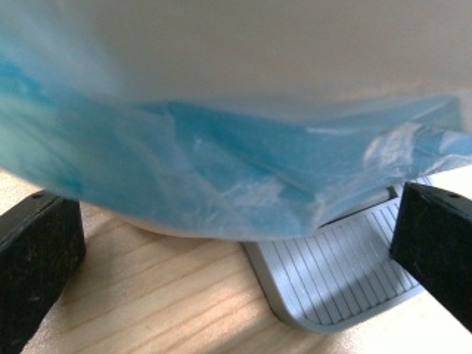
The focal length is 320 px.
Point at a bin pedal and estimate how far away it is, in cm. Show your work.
Location: (339, 272)
Opposite edges: (325, 225), (360, 320)
Apparent size = √((360 − 325)² + (320 − 225)²) = 101 px
Physical size ≈ 2.6 cm
Distance from the camera = focal length × physical size / apparent size = 320 × 2.6 / 101 = 8.2 cm
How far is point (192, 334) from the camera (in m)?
0.091
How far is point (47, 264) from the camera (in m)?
0.070
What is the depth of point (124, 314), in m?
0.091
